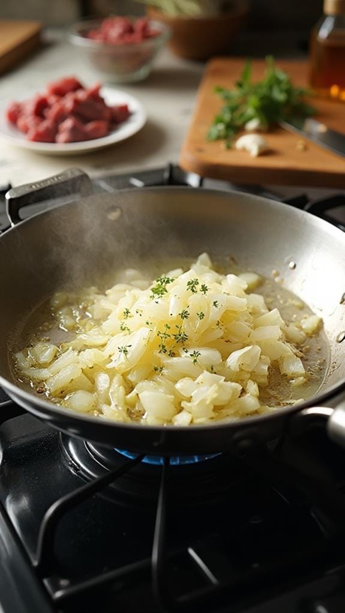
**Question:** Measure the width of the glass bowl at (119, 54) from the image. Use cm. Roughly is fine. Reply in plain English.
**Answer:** 13 cm

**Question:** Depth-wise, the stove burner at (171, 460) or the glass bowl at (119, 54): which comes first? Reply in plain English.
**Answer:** Should be the stove burner.

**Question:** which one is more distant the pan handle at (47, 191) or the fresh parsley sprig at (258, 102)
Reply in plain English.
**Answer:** Probably the fresh parsley sprig.

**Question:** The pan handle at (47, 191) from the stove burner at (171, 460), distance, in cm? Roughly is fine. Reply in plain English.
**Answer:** About 31 cm apart.

